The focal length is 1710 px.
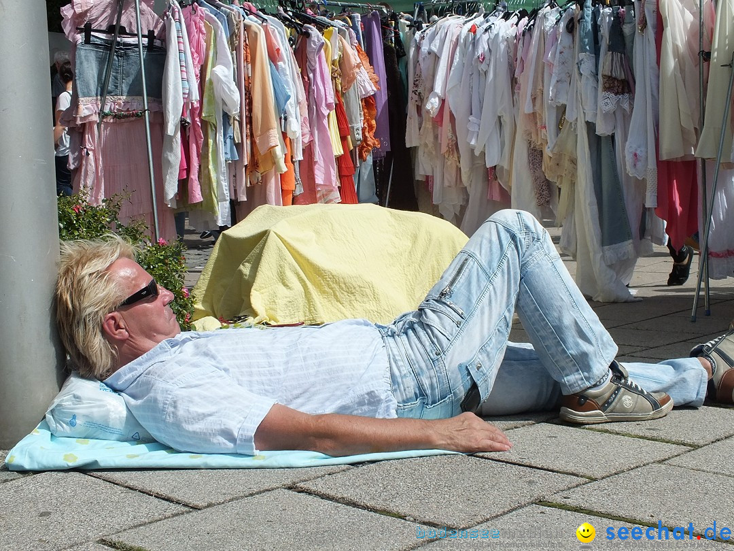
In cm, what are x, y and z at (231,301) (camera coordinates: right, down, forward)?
(-73, 14, 921)

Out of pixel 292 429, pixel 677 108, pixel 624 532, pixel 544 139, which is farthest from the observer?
pixel 544 139

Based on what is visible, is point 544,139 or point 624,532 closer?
point 624,532

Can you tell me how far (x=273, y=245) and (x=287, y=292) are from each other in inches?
10.7

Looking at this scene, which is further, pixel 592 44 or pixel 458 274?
pixel 592 44

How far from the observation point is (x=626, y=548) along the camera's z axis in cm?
360

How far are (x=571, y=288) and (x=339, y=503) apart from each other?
159 centimetres

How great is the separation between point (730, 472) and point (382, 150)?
38.2 feet

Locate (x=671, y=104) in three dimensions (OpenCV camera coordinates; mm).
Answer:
(1940, -1088, 10891)

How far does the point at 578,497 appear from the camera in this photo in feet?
14.0

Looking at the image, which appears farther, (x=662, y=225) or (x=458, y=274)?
(x=662, y=225)

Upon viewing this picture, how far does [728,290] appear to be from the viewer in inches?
507

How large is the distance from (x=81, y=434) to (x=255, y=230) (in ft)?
13.7

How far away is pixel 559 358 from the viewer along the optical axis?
5605mm

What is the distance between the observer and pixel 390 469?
4.82 m

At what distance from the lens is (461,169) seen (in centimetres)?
1549

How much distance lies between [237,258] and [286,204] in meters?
4.67

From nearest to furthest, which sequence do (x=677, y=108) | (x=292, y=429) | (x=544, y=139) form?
(x=292, y=429), (x=677, y=108), (x=544, y=139)

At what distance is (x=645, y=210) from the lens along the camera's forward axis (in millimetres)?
12469

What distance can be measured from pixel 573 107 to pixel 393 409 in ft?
24.4

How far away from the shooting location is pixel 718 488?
441cm

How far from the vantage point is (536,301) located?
563 centimetres

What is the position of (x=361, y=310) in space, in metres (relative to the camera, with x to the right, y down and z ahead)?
(-0.03, 0.18, 8.91)
